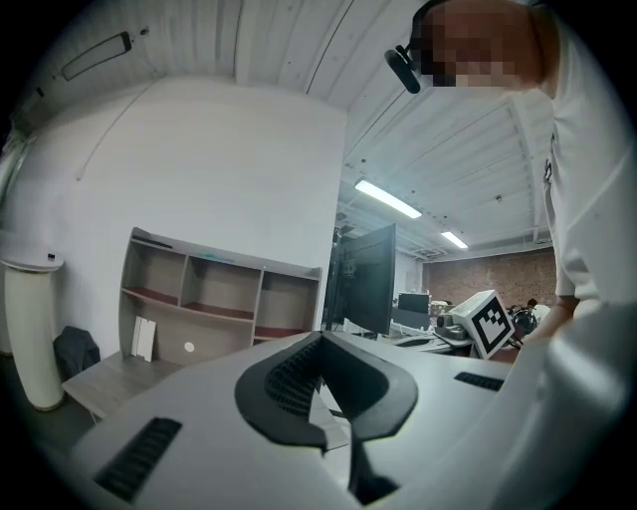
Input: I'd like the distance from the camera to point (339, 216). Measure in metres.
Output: 2.90 metres
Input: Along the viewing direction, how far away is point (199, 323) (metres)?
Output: 0.56 metres
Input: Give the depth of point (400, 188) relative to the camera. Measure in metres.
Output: 2.16 metres
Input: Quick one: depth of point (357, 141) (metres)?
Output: 1.51 metres
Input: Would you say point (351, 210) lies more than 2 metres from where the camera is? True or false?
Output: true
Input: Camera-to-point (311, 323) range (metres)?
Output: 0.67 metres
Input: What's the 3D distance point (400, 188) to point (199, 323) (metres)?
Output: 2.85 metres
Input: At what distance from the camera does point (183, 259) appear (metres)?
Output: 0.55 metres
